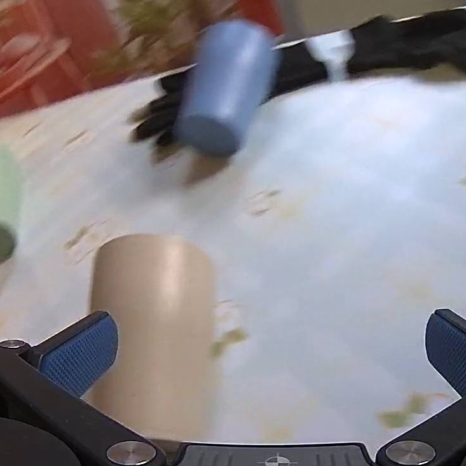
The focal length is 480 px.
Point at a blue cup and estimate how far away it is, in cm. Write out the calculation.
Location: (231, 78)
Edge pixels: (190, 75), (264, 100)
Apparent size = √((264 - 190)² + (100 - 75)²) = 78 px
Real size ≈ 6.4 cm
Distance from the camera = focal length · real size / apparent size = 480 · 6.4 / 78 = 39.4 cm
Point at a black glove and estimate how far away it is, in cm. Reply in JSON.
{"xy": [299, 69], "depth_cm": 41.8}
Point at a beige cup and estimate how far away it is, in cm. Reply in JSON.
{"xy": [154, 281], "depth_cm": 21.5}
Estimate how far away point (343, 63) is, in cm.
41.0
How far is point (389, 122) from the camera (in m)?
0.35
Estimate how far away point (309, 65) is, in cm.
41.7
